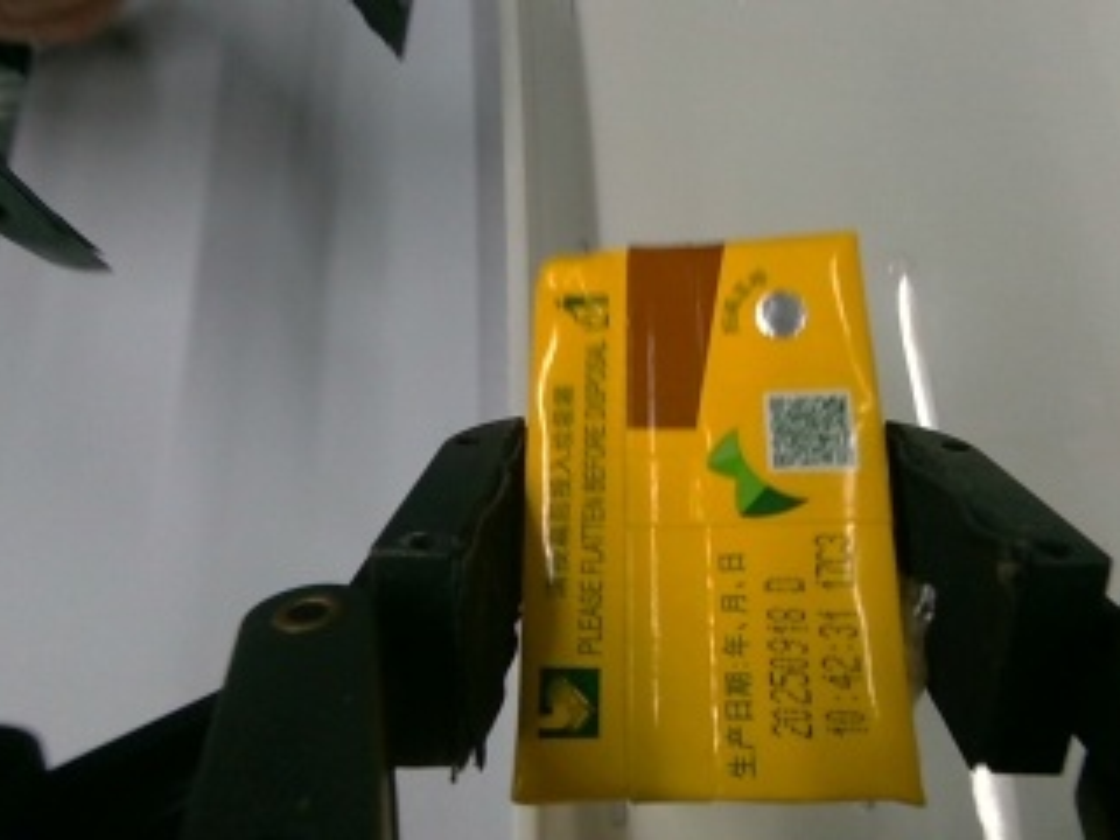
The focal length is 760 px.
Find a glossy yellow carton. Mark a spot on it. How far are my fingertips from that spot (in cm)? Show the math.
Where the fingertips would meet: pixel (684, 478), depth ≈ 11.2 cm
Glossy yellow carton: pixel (715, 691), depth ≈ 7.0 cm
Ahead = object depth − fingertip depth = 7.0 − 11.2 = -4.2 cm
Right of the fingertips ≈ -0.1 cm
Down from the fingertips ≈ 1.7 cm
Total distance = √(ahead² + right² + down²) = √((-4.2)² + (-0.1)² + 1.7²) = 4.5 cm
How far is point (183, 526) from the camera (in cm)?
19.9
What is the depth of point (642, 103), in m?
0.234
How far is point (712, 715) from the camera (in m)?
0.069
